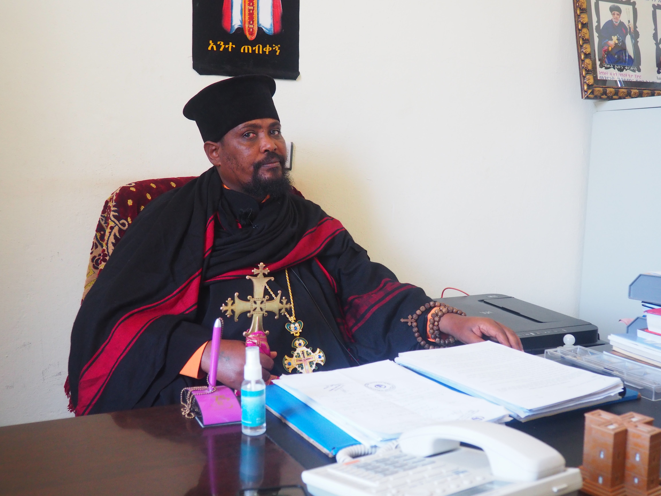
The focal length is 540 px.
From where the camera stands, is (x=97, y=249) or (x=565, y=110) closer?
(x=97, y=249)

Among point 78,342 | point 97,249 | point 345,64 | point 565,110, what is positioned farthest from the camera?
point 565,110

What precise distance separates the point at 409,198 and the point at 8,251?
1560mm

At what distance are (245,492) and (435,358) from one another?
1.82 ft

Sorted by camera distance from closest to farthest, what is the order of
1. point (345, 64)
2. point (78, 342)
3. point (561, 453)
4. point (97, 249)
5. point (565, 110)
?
point (561, 453) < point (78, 342) < point (97, 249) < point (345, 64) < point (565, 110)

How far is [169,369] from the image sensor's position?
1.36 m

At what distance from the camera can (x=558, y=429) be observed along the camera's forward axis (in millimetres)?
880

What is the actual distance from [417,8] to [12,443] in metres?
2.15

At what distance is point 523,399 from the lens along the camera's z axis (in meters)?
0.90

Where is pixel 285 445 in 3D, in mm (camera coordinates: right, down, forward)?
(-69, 300, 821)

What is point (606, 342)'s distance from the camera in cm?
190

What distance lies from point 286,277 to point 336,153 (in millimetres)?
718

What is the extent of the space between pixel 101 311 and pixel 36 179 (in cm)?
68

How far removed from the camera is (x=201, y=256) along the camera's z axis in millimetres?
1630

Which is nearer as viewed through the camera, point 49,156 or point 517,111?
point 49,156

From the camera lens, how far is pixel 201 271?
63.5 inches

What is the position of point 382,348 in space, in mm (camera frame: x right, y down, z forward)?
(164, 319, 1712)

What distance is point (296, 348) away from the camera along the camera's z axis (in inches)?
64.0

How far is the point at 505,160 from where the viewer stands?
101 inches

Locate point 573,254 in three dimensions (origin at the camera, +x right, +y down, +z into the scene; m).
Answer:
(1.24, 0.03, 2.75)

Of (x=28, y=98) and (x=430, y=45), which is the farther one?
(x=430, y=45)

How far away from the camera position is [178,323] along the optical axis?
1438 mm

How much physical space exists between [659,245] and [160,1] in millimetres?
2245
